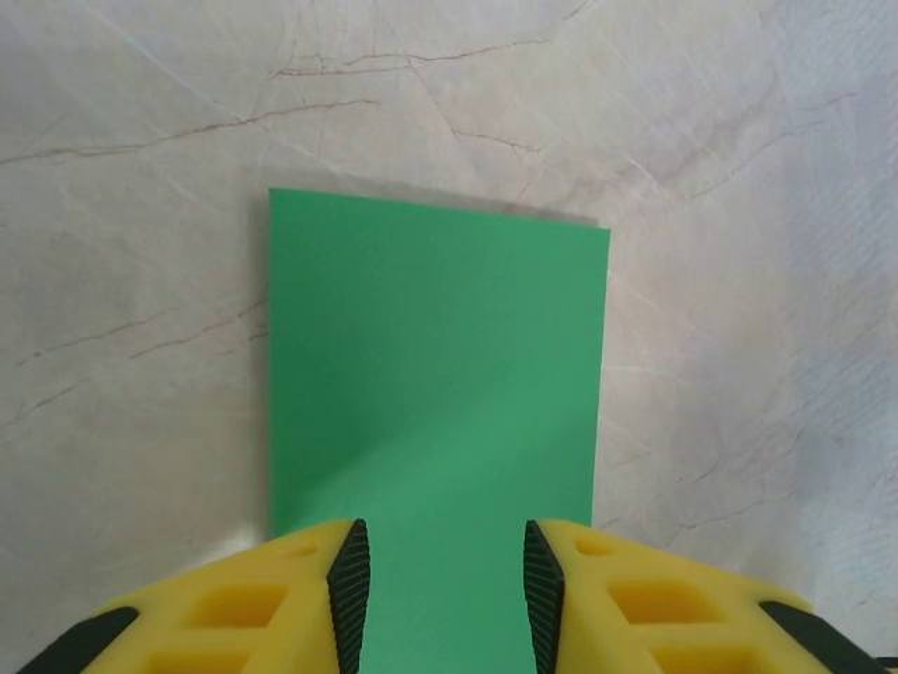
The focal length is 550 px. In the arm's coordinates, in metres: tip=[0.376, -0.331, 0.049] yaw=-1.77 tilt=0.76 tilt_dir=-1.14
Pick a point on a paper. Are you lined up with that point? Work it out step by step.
Paper: at (438, 379)
Where the gripper would land if lowered straight down: (365, 505)
Offset right in the picture ~ 0.018 m
Offset up in the picture ~ 0.025 m
Picture right, in the arm's axes = (cos(yaw), sin(yaw)) = (cos(-1.77), sin(-1.77)) = (-0.198, -0.980)
Picture up, in the arm's axes = (-sin(yaw), cos(yaw)) = (0.980, -0.198)
Move = offset right * picture right + offset up * picture up = 0.018 * (-0.198, -0.980) + 0.025 * (0.980, -0.198) = (0.021, -0.023) m
Target = tip + move = (0.376, -0.331) + (0.021, -0.023) = (0.397, -0.354) m
Length of the move = sqrt(0.021**2 + (-0.023)**2) = 0.031 m
Lined up (within 0.02 m)? 0.031 >= 0.02, so no
